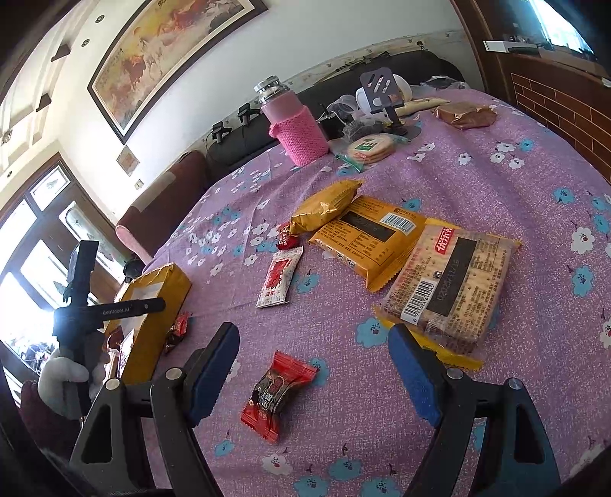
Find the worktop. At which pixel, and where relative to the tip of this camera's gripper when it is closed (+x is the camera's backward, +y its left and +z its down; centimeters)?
(477, 183), offset (-4.8, -15.9, -11.3)

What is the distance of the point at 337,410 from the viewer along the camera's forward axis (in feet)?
0.417

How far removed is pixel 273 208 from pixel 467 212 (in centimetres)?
26.9

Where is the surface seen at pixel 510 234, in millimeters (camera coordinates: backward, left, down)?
(-130, -150, -21)

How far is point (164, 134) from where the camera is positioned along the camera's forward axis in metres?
1.618

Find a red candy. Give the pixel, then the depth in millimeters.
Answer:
(278, 393), 137 millimeters

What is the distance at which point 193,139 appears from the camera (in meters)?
1.669

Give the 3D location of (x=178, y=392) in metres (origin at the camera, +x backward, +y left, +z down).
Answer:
(-0.061, 0.045, 0.043)

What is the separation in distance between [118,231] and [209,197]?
1019 millimetres

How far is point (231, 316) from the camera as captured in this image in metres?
0.238

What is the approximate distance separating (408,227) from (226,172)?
1688 millimetres

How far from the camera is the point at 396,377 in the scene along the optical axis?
0.125 m

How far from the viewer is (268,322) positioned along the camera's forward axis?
20.8cm

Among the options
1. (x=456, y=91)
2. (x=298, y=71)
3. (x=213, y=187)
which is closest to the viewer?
(x=456, y=91)

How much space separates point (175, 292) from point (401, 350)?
0.329 meters

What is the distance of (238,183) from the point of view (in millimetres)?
598

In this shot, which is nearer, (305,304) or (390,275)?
(390,275)

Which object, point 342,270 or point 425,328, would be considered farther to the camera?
point 342,270

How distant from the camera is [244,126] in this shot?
141.6 cm
